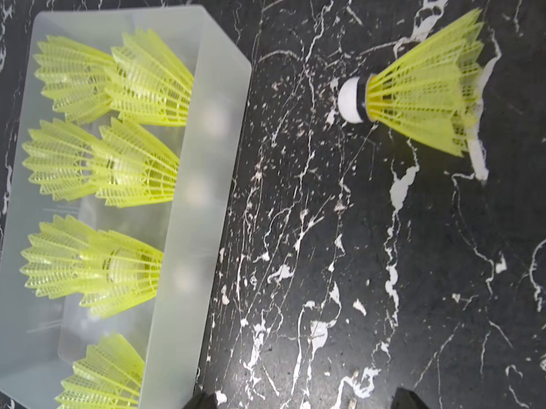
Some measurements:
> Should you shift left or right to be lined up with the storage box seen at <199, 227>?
Left
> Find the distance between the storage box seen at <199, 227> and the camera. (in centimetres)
21.1 centimeters
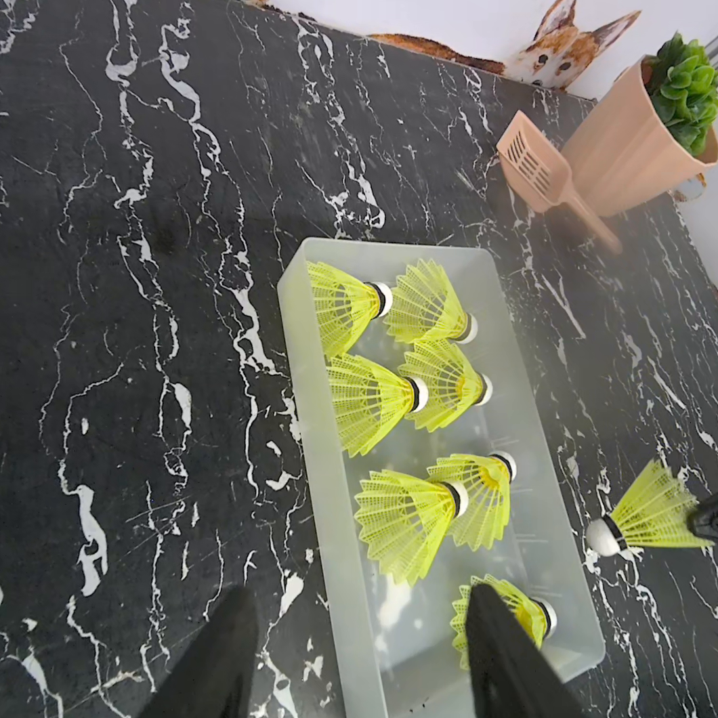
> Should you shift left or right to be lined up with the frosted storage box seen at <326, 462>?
Left
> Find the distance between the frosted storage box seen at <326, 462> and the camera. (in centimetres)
27.7 centimeters
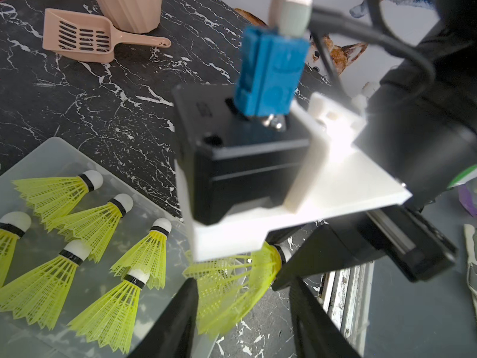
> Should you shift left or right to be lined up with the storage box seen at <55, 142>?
Left
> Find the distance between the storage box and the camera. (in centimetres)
23.9 centimeters
